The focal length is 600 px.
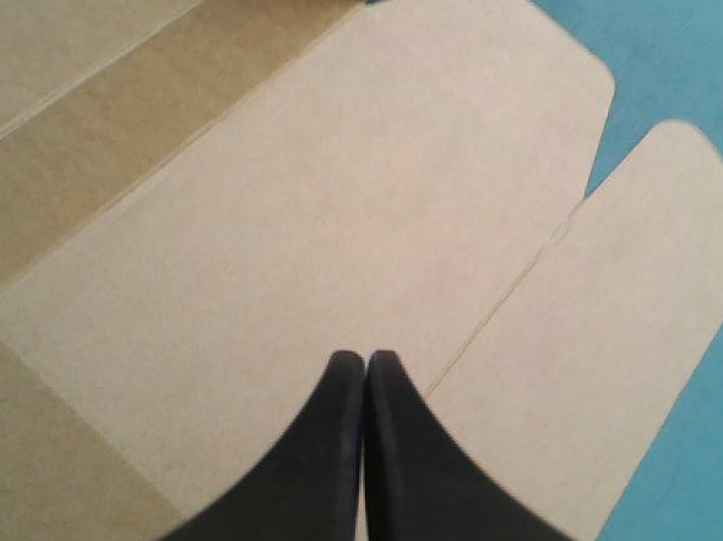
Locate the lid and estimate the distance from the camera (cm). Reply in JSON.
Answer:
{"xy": [273, 238], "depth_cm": 33.7}

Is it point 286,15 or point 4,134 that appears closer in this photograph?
point 4,134

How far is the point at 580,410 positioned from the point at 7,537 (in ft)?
0.91

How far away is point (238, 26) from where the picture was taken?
386mm

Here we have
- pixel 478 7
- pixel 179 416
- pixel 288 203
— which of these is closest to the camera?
pixel 179 416

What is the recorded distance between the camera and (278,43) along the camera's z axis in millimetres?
385

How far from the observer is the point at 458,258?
346 millimetres

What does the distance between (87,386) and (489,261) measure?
22.0 centimetres

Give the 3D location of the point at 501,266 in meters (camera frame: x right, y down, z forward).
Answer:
(0.080, -0.003, 0.348)

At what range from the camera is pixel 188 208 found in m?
0.34

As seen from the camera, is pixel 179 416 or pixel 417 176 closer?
pixel 179 416

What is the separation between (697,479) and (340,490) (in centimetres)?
31.2

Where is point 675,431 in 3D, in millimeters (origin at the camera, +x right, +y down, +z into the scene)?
(165, 84, 327)

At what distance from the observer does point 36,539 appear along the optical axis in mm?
274

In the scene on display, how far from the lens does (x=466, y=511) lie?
7.0 cm

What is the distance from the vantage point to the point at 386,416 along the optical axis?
9.4 cm

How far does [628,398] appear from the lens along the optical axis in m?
0.33
